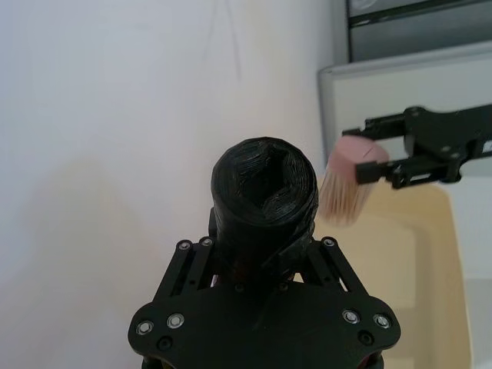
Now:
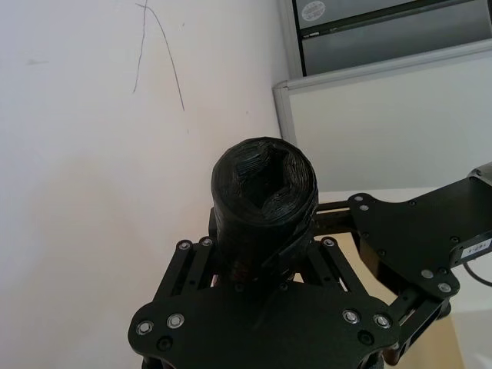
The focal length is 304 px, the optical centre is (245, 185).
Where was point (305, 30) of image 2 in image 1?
[355, 18]
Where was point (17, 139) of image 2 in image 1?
[131, 89]
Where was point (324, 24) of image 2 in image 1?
[374, 12]
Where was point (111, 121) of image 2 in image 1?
[188, 85]
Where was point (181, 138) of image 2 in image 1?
[237, 108]
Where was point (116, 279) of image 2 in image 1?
[184, 209]
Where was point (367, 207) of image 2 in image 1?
moved
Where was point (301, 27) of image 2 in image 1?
[352, 15]
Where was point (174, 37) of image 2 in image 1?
[238, 19]
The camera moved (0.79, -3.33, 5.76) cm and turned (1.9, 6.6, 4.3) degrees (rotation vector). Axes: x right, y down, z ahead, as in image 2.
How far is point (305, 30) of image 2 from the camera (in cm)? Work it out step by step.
Same point in image 1: (355, 18)
Lens distortion: small
Corrected for the turn = (355, 18) rotated by (-1.9, -6.6, -4.3) degrees = (304, 30)
Parallax in x = 304 − 305 = -1 px, too small to triangulate
Depth ≈ 111.0 cm
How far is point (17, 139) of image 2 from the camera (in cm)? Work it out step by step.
Same point in image 1: (131, 89)
Lens distortion: small
Corrected for the turn = (131, 89) rotated by (-1.9, -6.6, -4.3) degrees = (83, 106)
Parallax in x = 83 − 17 = 66 px
Pixels from centre = 83 − 245 = -162 px
Depth = (focal length × move right − pixels from centre × move ahead) / parallax = (304 × 0.79 − (-162) × 5.76) / 66 = (240.16 − (-933.12)) / 66 = 1173.28 / 66 = 17.8 cm
